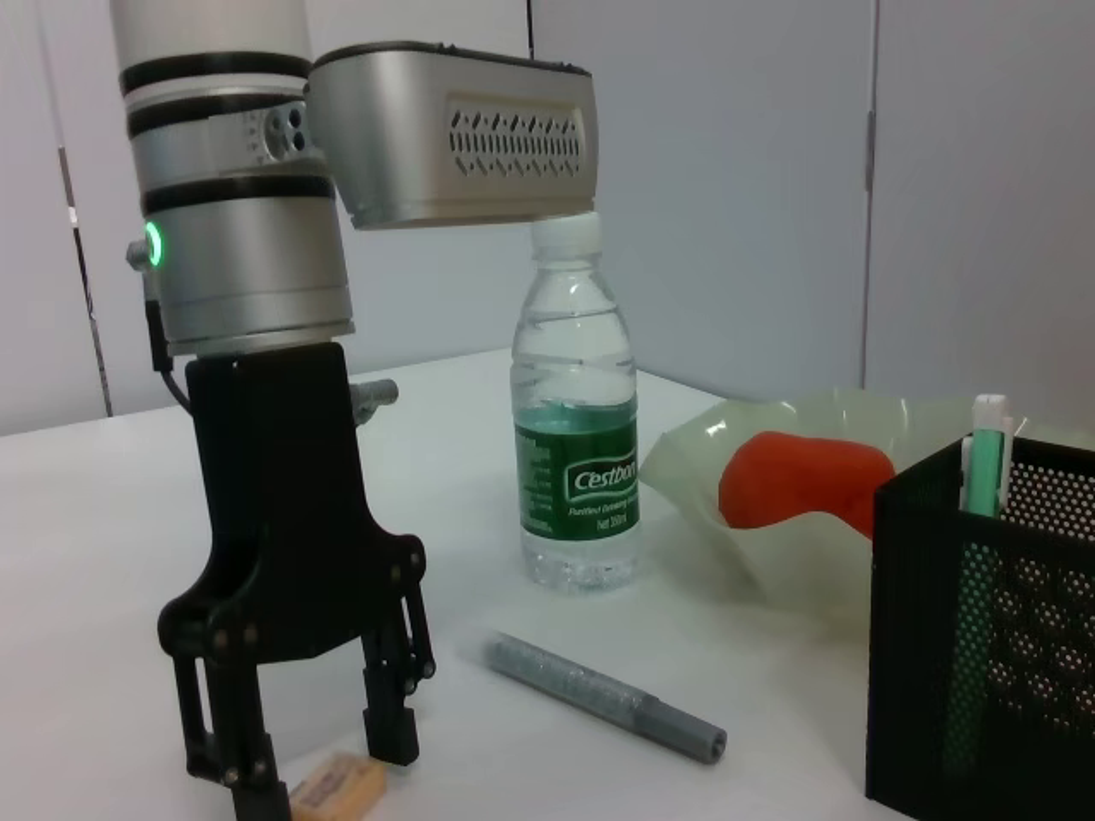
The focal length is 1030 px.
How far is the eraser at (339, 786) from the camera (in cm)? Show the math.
Real span ~ 2.9 cm
Endpoints: (296, 786), (385, 786)
Apparent span = 385 - 296 = 89 px
Distance = focal length * real span / apparent span = 1030 * 2.9 / 89 = 33.6 cm
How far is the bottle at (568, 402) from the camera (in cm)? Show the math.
Real span ~ 5.9 cm
Endpoints: (511, 406), (638, 398)
Apparent span = sqrt((638 - 511)**2 + (406 - 398)**2) = 127 px
Distance = focal length * real span / apparent span = 1030 * 5.9 / 127 = 47.9 cm
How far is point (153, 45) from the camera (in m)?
0.279
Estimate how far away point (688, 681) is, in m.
0.417
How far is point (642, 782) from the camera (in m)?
0.357
